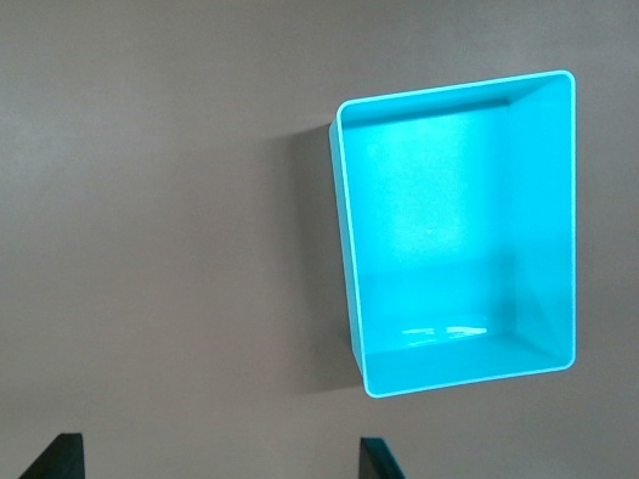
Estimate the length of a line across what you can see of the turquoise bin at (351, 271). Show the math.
Real span: about 32.4 cm
Edges: (449, 87), (481, 381)
Span in the image = sqrt((481 - 449)^2 + (381 - 87)^2) = 296 px
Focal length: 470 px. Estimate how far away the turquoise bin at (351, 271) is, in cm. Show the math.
Distance = focal length * real span / span in the image = 470 * 32.4 / 296 = 51.4 cm
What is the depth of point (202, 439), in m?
0.641
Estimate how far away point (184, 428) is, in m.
0.637
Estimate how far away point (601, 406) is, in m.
0.650
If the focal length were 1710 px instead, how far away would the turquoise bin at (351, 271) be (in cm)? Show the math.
Distance = focal length * real span / span in the image = 1710 * 32.4 / 296 = 187.2 cm
